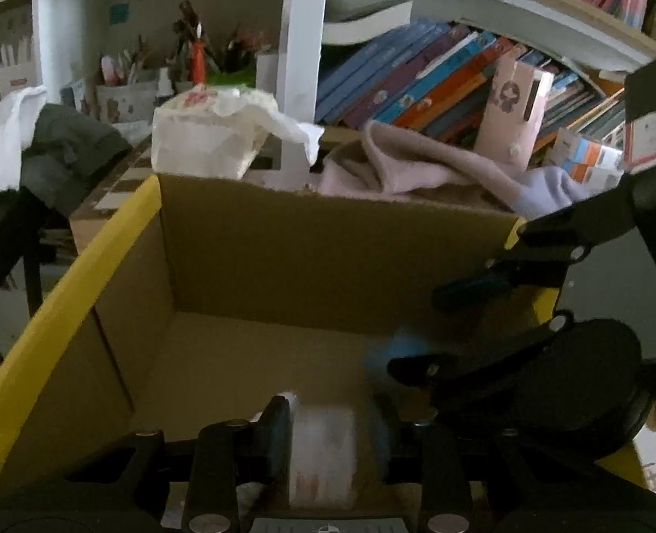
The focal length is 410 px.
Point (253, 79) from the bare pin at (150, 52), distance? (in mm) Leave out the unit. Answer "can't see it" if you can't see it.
can't see it
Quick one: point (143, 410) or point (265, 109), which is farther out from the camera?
point (265, 109)
